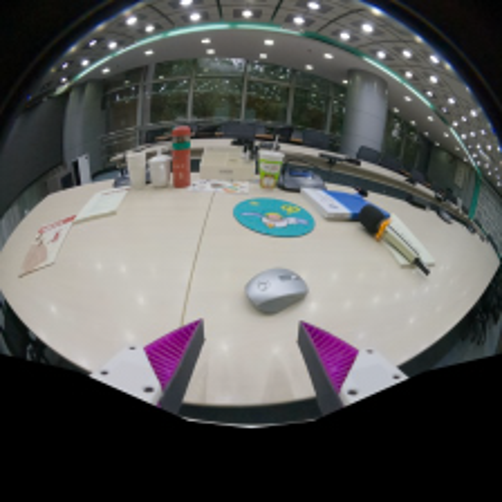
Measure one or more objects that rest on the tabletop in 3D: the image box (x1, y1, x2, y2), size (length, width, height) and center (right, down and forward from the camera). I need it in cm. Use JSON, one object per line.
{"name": "silver computer mouse", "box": [244, 269, 309, 314], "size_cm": [9.1, 5.4, 3.2], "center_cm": [3.9, 6.0, 28.3]}

